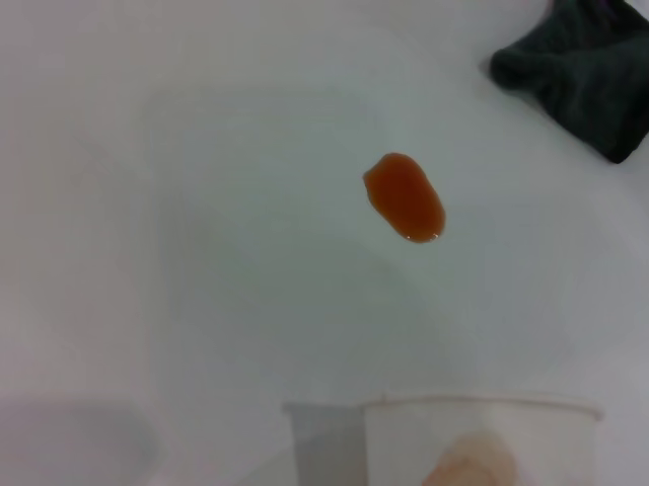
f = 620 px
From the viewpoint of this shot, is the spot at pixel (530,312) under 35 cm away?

Yes

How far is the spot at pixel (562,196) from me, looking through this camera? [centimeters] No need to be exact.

About 29 cm.

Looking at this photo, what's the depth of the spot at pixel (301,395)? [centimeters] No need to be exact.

Approximately 20 cm.

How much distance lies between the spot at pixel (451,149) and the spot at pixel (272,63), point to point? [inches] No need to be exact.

~4 in

